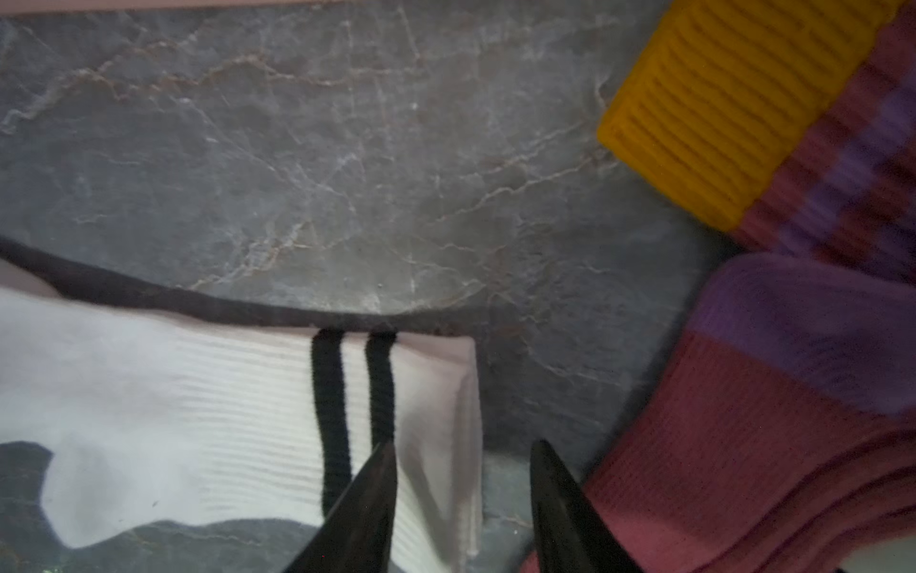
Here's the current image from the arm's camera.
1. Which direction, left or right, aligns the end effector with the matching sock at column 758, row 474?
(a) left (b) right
b
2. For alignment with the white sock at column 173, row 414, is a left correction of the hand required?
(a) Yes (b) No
a
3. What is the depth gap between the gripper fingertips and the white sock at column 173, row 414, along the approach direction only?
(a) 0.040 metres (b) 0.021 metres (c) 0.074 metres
b
